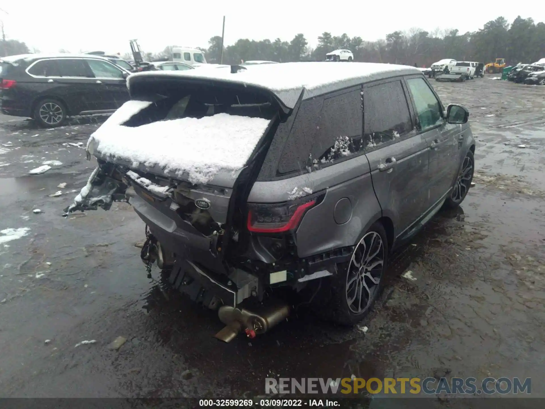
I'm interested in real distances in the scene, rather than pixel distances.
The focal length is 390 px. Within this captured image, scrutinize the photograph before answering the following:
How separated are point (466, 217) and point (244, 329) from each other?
12.3ft

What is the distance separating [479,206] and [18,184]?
699cm

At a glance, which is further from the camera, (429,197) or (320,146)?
(429,197)

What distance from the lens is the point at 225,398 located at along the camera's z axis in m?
2.48

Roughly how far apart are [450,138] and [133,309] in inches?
144

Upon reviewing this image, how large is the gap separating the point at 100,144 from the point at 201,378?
6.14ft

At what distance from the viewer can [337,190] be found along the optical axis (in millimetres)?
2578

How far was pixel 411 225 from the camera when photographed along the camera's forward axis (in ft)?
12.4

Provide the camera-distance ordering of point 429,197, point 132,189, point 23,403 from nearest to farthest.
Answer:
point 23,403 → point 132,189 → point 429,197

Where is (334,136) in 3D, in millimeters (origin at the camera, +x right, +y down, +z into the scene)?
(424, -469, 2709)

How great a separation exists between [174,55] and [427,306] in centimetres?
2842

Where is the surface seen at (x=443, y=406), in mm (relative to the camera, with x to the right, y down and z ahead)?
(1063, 1250, 2449)

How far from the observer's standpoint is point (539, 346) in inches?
114

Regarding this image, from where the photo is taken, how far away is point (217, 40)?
2092 inches

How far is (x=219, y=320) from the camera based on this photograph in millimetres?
3127

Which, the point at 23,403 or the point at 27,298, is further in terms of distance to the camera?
the point at 27,298

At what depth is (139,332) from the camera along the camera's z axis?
304 centimetres

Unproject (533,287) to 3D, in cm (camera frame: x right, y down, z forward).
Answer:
(239, 76, 361)

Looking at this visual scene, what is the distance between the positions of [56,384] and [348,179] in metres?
2.34

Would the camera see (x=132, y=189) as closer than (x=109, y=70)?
Yes

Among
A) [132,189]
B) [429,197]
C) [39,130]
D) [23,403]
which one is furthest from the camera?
[39,130]

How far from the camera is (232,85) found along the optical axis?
2566 mm

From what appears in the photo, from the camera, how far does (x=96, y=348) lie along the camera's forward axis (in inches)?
113
